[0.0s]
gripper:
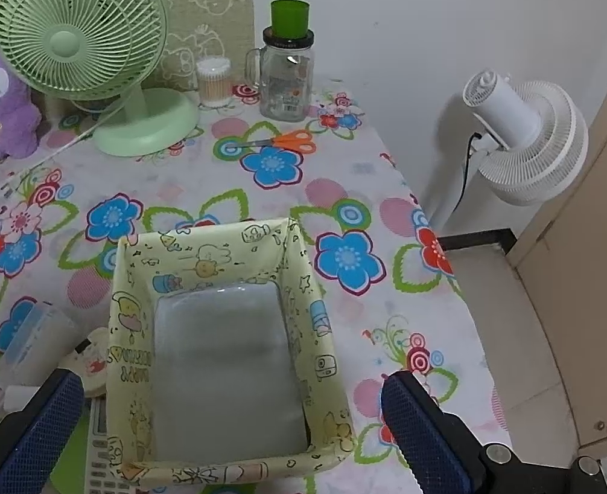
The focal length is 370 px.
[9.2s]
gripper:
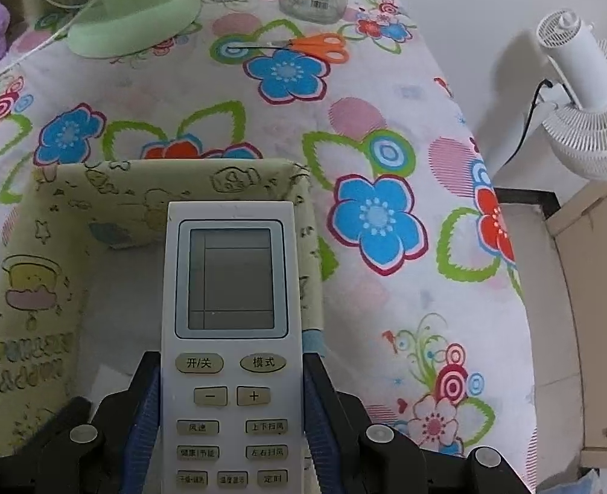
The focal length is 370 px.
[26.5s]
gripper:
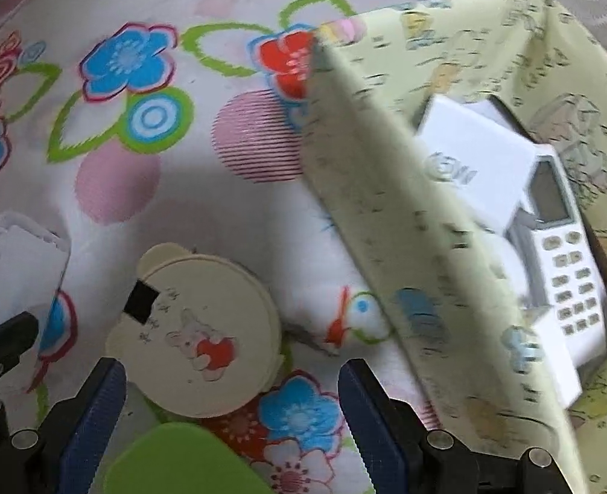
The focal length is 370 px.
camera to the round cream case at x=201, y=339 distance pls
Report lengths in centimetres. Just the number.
15
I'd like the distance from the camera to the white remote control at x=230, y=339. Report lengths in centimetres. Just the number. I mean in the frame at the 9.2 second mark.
11
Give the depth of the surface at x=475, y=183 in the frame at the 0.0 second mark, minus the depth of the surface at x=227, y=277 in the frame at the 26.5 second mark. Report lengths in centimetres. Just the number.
93
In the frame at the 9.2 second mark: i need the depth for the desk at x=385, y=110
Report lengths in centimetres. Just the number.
33
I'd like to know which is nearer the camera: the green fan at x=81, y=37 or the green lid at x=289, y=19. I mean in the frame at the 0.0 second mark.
green fan
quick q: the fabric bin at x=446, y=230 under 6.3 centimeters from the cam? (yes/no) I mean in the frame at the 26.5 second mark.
no
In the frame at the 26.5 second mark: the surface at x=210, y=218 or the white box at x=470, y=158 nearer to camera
white box at x=470, y=158
